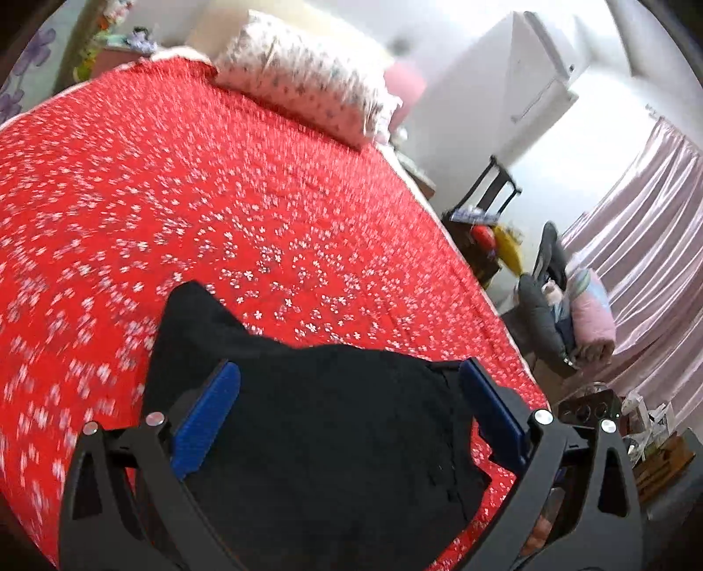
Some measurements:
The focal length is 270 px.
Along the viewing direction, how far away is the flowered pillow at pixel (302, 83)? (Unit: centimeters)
76.1 cm
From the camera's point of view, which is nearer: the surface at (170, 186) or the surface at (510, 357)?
The surface at (170, 186)
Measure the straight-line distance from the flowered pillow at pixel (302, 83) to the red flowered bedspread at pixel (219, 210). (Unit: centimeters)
76.9 cm
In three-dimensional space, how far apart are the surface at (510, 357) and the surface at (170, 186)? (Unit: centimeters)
82.5 cm
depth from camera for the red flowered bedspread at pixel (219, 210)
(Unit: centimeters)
32.2 cm
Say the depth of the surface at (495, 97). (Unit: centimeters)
162.2 cm
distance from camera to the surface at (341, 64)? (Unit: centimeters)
78.0 cm
